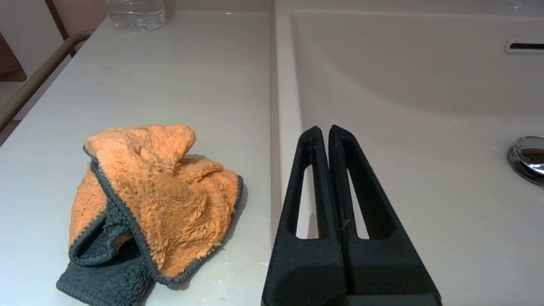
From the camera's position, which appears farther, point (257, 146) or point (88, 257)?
point (257, 146)

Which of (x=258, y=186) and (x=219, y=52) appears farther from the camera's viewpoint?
(x=219, y=52)

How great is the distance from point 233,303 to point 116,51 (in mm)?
341

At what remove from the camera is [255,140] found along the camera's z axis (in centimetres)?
29.5

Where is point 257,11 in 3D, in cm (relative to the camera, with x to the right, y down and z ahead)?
(-2.1, -20.8, 49.2)

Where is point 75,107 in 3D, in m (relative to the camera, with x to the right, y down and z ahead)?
(-0.186, -0.043, 0.330)

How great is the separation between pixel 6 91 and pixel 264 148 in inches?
22.44

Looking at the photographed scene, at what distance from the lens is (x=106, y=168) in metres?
0.175

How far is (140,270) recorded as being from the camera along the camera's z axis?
0.189 meters

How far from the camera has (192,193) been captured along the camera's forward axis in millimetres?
196

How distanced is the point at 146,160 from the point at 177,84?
18.9cm

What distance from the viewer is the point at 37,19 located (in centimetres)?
54.0

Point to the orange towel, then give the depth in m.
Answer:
[155,199], 0.179 m

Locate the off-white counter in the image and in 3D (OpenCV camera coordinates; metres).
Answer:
(181, 80), at (-0.096, -0.077, 0.366)

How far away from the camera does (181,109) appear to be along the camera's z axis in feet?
1.081

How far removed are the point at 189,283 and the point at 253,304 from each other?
40mm

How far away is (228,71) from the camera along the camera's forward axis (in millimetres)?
379

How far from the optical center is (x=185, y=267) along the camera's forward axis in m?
0.196

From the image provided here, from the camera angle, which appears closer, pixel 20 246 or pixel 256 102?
pixel 20 246
